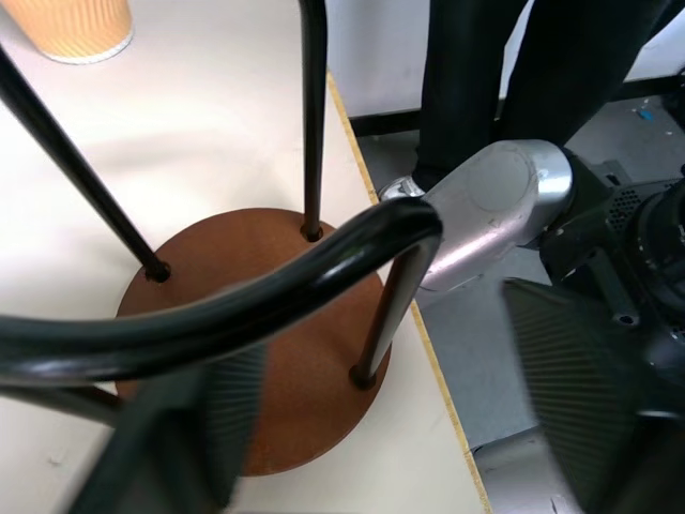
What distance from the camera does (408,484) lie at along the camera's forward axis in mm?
151

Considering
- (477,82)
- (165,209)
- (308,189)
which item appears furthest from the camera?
(477,82)

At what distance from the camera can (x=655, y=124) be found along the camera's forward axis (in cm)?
116.9

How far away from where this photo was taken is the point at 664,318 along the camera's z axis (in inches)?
9.44

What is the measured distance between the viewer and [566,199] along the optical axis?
312mm

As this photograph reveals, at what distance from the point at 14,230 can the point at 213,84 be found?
0.123 m

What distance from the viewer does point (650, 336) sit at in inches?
9.71

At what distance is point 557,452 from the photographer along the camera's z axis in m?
0.081

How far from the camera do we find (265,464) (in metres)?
0.144

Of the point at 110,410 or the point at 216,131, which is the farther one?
the point at 216,131

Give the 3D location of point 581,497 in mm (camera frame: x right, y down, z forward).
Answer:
(42, 42, 74)

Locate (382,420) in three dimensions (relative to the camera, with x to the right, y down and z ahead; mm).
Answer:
(15, 61, 160)

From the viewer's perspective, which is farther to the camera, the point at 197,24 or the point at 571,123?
the point at 571,123

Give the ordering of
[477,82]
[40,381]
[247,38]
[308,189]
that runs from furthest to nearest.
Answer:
[477,82] > [247,38] > [308,189] > [40,381]

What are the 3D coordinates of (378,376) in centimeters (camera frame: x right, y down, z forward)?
(1.3, 4.4, 15.8)

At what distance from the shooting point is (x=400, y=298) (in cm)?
8.8

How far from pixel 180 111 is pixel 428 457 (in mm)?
206

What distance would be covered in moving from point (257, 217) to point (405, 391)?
0.315ft

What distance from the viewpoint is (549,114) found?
2.431 feet

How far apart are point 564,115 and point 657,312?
0.605 meters

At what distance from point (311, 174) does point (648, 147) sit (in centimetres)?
133.0
